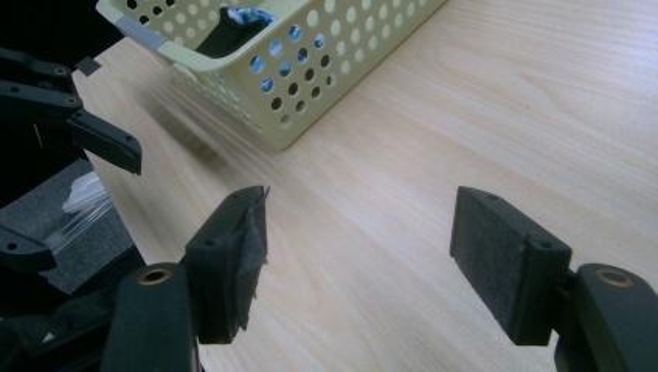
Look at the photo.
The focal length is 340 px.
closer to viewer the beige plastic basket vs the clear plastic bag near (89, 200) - The beige plastic basket
